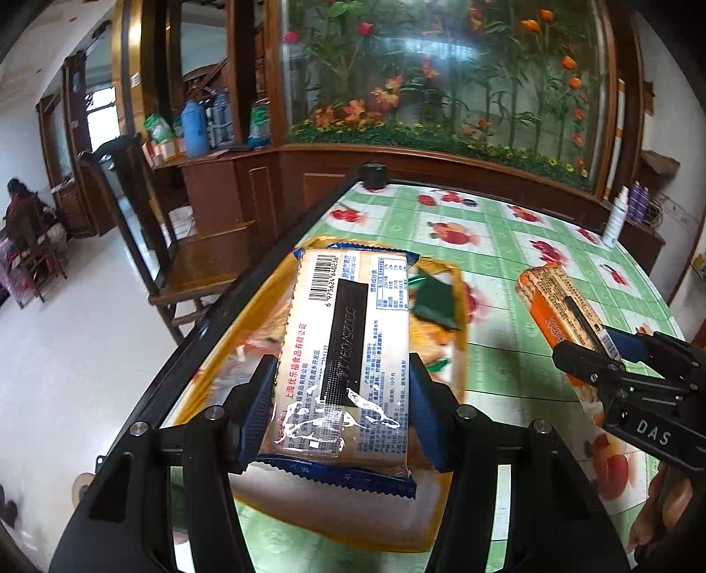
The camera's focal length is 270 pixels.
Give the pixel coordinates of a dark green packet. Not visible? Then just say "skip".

x=434, y=299

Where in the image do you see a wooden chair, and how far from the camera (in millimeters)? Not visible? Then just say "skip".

x=193, y=265, 869 mm

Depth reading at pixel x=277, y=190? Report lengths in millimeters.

Approximately 1425 mm.

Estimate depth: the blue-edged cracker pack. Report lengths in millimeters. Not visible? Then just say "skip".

Approximately 111 mm.

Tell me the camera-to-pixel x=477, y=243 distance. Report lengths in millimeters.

Approximately 415 mm.

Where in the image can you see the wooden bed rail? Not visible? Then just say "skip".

skip

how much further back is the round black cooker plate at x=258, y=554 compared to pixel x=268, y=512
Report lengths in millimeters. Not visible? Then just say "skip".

skip

